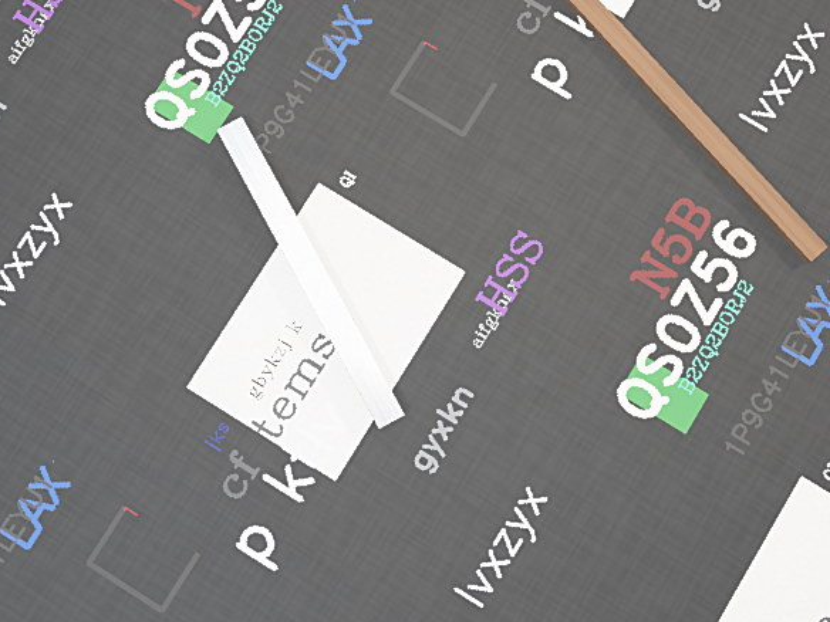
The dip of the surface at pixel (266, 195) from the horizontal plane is 0°.
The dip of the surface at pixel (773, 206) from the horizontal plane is 1°.
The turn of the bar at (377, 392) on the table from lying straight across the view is 61°.
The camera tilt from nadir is 9°.
